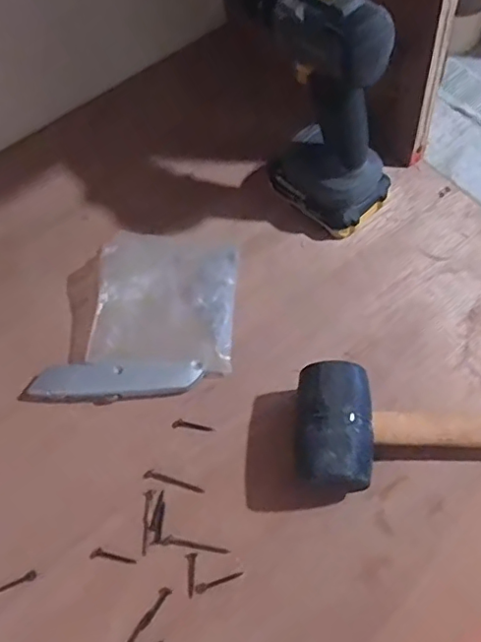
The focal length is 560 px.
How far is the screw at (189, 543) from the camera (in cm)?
43.9
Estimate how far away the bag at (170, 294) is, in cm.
51.6
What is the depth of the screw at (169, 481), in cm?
46.1
